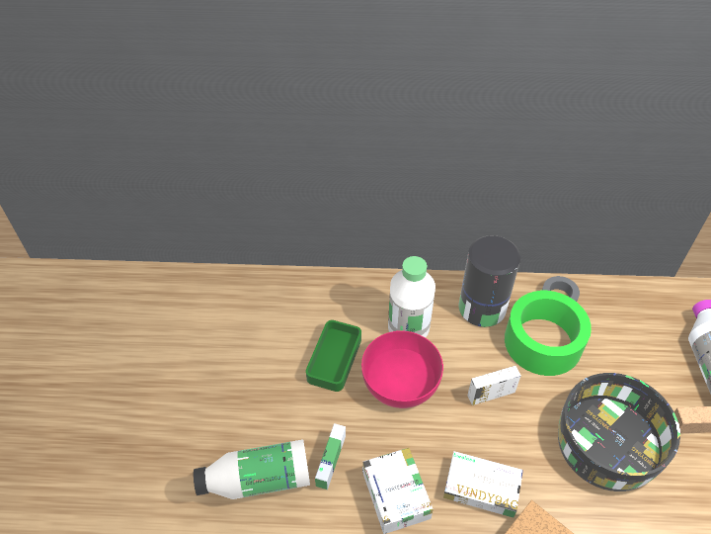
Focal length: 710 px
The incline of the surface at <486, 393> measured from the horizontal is 90°.
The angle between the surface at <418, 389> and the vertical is 90°.
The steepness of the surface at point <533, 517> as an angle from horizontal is 0°.
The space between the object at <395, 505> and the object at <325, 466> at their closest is 3.3 cm.
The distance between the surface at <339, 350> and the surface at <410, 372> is 10.0 cm.
